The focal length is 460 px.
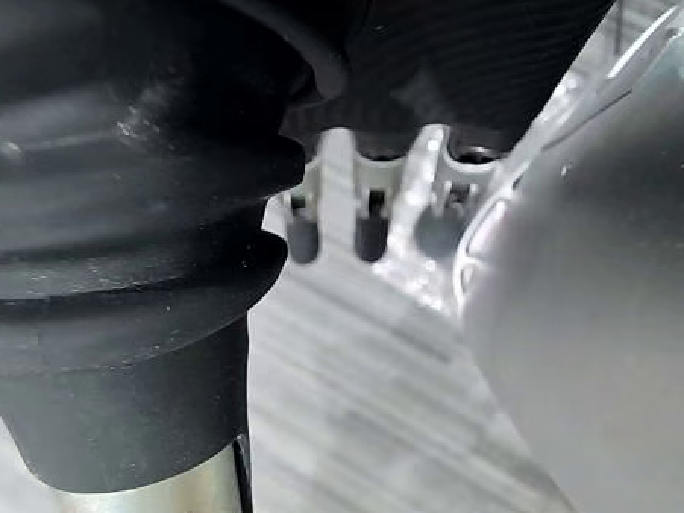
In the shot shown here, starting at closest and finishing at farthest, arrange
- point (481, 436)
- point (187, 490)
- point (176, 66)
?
point (176, 66), point (187, 490), point (481, 436)

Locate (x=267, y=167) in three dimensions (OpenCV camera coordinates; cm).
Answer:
(-1.1, -1.2, 6.6)

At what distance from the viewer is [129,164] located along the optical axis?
0.054 metres

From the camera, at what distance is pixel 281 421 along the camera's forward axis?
23.53 inches

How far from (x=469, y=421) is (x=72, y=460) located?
1.881 ft

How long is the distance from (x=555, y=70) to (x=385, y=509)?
624mm

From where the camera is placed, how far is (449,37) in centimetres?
8.7

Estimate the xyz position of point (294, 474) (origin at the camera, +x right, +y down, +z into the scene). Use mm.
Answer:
(-65, 303, 602)

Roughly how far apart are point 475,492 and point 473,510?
0.027m

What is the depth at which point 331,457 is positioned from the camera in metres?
0.595

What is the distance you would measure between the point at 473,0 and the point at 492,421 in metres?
0.574

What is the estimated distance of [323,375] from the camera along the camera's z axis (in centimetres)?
58.6

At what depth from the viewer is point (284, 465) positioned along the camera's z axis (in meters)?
0.603

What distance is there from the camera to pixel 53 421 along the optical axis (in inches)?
2.51

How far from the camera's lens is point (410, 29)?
0.279 feet

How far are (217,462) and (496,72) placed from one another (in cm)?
9.1

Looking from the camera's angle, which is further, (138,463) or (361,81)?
(361,81)

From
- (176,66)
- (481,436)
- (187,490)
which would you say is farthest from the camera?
(481,436)

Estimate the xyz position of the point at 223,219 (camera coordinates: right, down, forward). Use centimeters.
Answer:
(-1.7, -0.5, 6.4)

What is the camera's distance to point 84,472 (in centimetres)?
6.7

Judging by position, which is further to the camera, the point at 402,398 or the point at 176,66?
the point at 402,398
